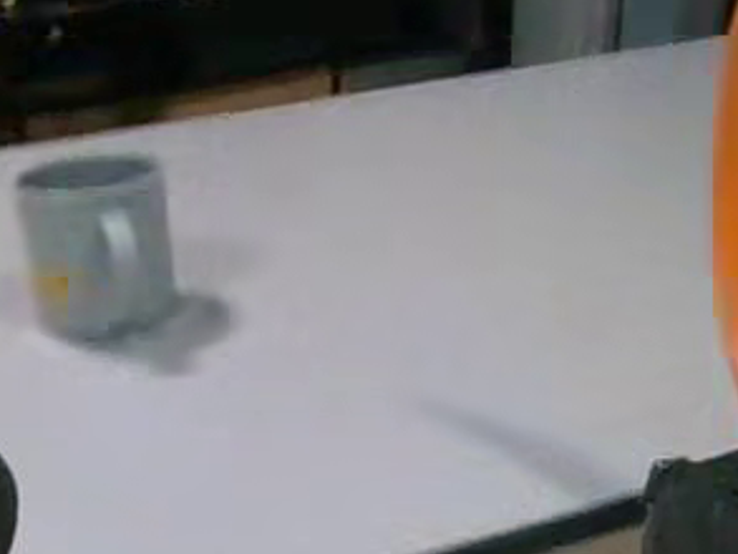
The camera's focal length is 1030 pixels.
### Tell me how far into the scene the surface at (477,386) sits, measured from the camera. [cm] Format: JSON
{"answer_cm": 46.1}

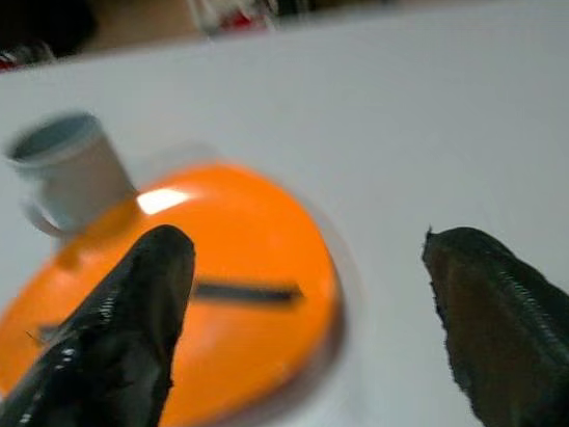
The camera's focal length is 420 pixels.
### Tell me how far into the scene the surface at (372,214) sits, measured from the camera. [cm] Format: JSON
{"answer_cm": 30.3}

